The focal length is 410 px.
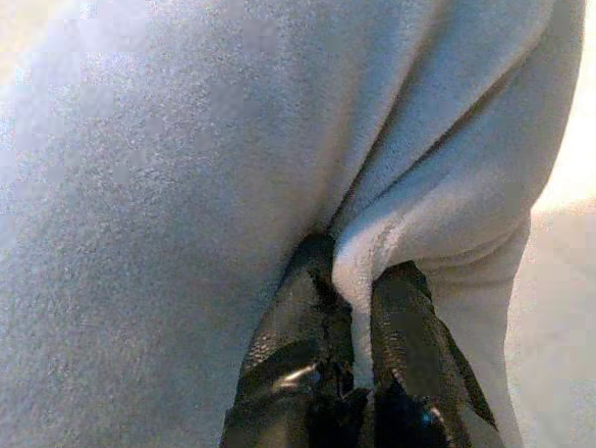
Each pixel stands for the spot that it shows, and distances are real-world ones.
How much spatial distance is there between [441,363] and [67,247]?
6.2 cm

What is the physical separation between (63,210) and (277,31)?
4.8 cm

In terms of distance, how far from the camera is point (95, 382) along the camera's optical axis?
0.226ft

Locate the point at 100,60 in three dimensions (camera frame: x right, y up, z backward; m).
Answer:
(-0.036, 0.030, -0.077)

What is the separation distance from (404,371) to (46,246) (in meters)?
0.060

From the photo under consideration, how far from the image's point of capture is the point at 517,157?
91mm

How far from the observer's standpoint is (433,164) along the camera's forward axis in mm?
87

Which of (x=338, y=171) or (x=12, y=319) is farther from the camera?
(x=338, y=171)

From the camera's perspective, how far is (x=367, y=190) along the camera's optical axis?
0.288ft

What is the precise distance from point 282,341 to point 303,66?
4.8 centimetres

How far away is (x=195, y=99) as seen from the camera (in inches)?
2.87

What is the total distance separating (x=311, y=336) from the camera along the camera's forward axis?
0.213 feet

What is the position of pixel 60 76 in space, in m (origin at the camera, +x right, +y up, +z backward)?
(-0.045, 0.028, -0.079)

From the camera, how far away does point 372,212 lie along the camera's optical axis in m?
0.084

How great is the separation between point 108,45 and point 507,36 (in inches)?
3.11

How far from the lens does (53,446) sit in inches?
2.59

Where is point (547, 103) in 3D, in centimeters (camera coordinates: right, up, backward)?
(5.8, 2.8, -9.4)

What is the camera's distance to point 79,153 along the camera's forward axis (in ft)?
0.240

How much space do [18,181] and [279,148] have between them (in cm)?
4.5
